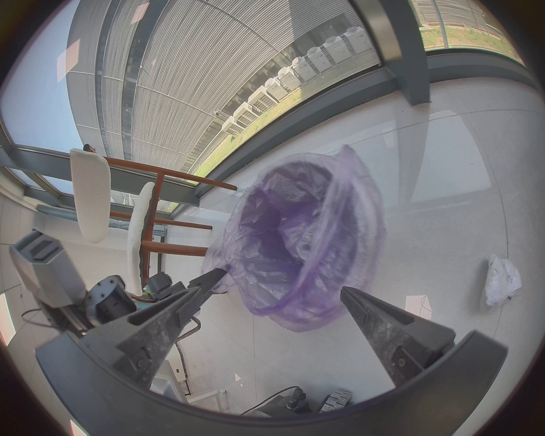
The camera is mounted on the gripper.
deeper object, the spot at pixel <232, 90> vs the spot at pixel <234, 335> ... the spot at pixel <234, 335>
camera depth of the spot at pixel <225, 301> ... 68.8 cm
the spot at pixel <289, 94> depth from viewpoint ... 42.9 cm
